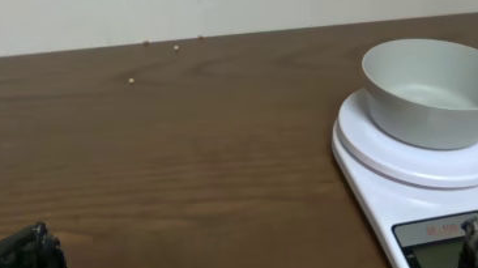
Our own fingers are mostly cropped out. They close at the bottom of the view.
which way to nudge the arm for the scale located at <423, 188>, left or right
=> right
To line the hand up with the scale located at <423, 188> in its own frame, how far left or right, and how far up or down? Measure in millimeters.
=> 117 to the right / 119 down
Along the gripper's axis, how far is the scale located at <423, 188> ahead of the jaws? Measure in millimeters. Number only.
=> 180
